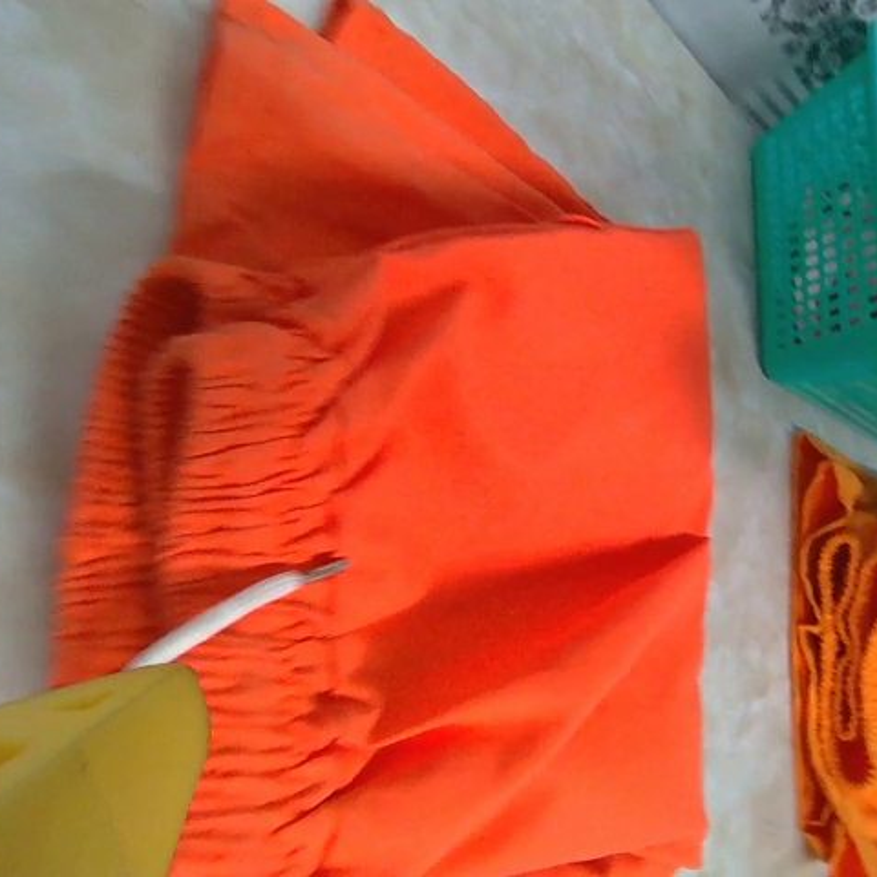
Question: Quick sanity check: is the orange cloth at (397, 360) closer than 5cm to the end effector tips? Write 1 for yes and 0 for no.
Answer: 0

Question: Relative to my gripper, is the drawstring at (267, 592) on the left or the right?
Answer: Left

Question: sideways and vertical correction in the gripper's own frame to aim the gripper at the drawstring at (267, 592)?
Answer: Left 2.7in and down 1.4in

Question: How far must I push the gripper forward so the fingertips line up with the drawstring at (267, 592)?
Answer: About 2.7in

